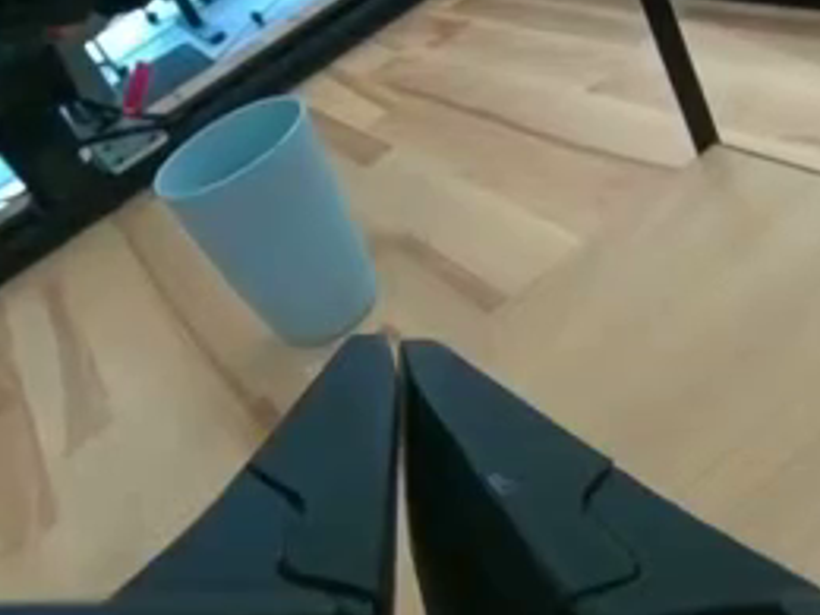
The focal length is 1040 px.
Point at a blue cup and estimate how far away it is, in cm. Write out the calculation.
Position in the image: (250, 193)
Endpoints: (212, 261), (342, 196)
Span in pixels = sqrt((342 - 212)^2 + (261 - 196)^2) = 145 px
True span: about 6.5 cm
Depth = focal length * true span / span in pixels = 1040 * 6.5 / 145 = 46.6 cm
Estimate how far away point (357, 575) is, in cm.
6.0
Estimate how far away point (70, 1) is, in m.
0.60
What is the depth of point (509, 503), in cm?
7.1
